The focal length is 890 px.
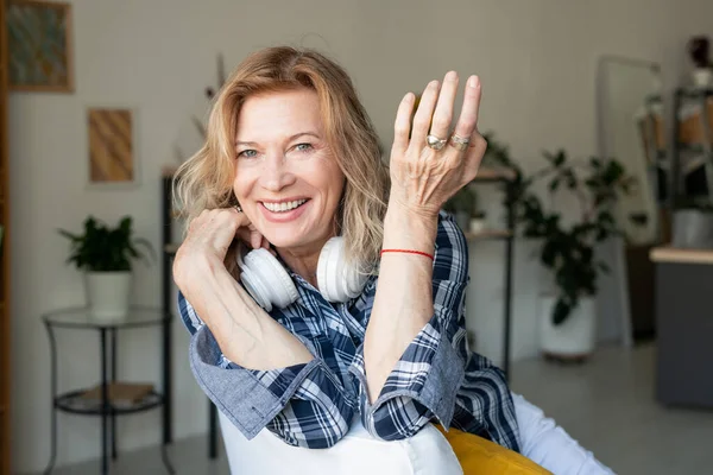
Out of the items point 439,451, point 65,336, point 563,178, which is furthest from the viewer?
point 563,178

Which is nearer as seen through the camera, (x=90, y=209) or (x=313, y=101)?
(x=313, y=101)

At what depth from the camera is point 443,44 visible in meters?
5.38

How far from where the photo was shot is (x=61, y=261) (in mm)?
3768

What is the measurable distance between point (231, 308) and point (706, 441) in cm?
336

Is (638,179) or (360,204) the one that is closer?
(360,204)

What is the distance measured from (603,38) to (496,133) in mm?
1462

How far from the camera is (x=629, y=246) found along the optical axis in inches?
264

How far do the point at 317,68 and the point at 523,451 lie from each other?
2.95 ft

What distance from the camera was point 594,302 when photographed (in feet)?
20.2

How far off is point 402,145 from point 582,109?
17.4 ft

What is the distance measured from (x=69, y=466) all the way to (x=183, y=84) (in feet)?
5.79

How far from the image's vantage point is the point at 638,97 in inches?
268

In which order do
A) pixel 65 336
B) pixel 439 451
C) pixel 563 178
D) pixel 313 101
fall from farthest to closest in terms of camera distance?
pixel 563 178, pixel 65 336, pixel 313 101, pixel 439 451

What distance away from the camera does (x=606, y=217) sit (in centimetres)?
593

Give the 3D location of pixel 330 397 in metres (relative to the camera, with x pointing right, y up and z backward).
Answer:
(-0.04, -0.26, -1.45)

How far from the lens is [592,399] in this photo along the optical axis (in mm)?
4918

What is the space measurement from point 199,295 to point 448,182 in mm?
487

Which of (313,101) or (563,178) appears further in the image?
(563,178)

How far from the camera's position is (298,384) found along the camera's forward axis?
56.2 inches

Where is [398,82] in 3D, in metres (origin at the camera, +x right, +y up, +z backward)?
(0.24, 0.89, -5.10)

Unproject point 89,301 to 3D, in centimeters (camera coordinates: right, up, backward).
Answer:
(-113, -27, -379)

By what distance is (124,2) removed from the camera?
3.91 meters
